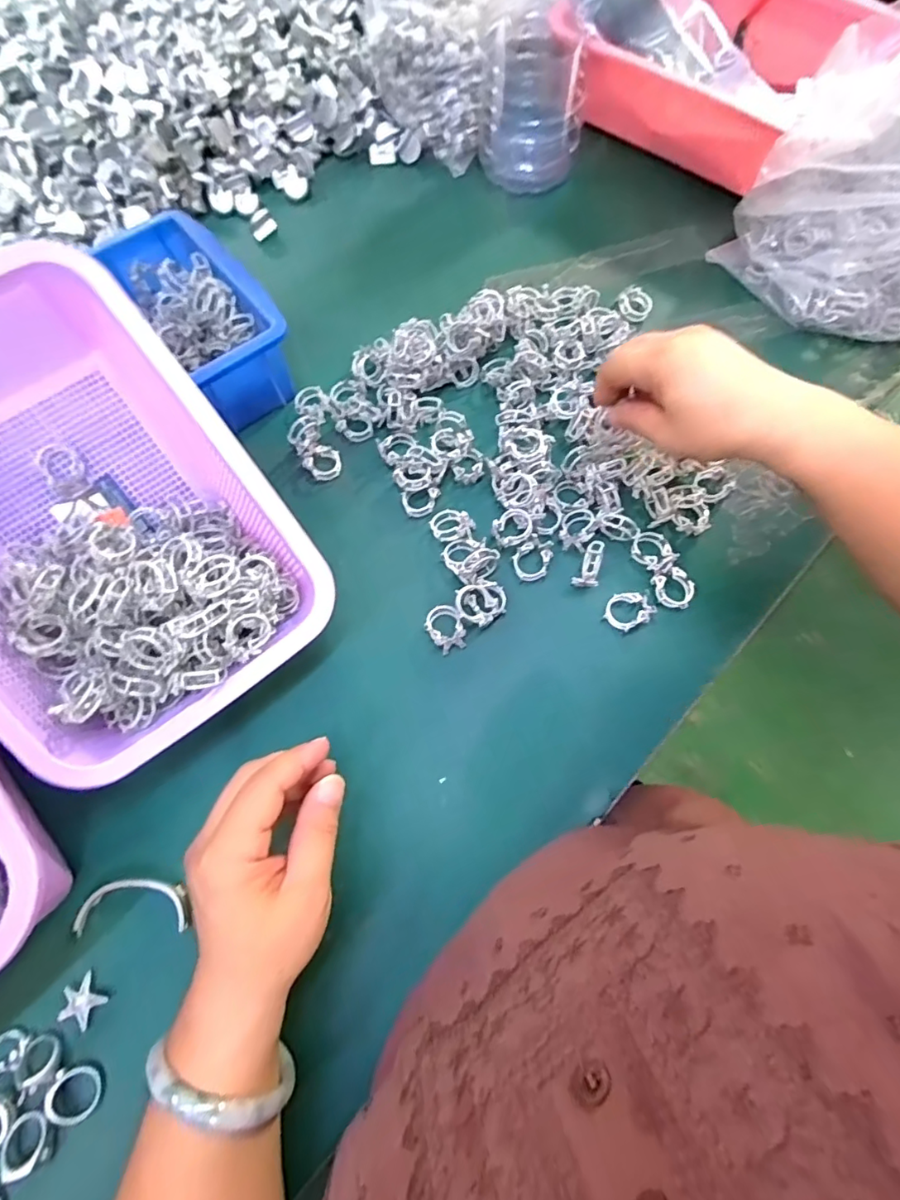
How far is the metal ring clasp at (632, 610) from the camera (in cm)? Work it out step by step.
Endpoints: (603, 612), (656, 612)
Actual size ≈ 3.7 cm
Size in pixels = 656 - 603 = 53 px
Focal length ≈ 540 px
Depth = focal length * actual size / size in pixels = 540 * 3.7 / 53 = 37.7 cm
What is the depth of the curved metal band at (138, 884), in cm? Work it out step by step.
Endpoints: (75, 917), (191, 912)
Actual size ≈ 6.8 cm
Size in pixels = sqrt((191 - 75)^2 + (917 - 912)^2) = 116 px
Depth = focal length * actual size / size in pixels = 540 * 6.8 / 116 = 31.7 cm
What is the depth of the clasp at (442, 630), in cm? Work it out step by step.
Endpoints: (438, 605), (459, 649)
Actual size ≈ 3.4 cm
Size in pixels = sqrt((459 - 438)^2 + (649 - 605)^2) = 49 px
Depth = focal length * actual size / size in pixels = 540 * 3.4 / 49 = 37.5 cm
